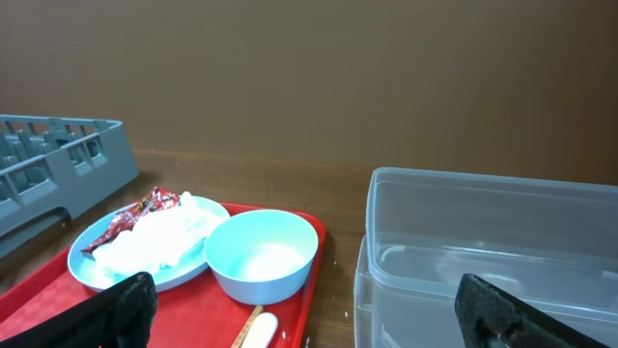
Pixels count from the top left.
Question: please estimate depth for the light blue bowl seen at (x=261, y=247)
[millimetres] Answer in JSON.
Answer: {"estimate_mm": 385}

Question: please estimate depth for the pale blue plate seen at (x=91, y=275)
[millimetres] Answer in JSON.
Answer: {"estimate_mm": 342}

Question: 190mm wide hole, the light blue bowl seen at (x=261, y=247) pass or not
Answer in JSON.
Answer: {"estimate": true}

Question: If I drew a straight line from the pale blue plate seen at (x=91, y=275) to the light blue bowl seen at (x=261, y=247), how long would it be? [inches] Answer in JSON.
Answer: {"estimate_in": 7}

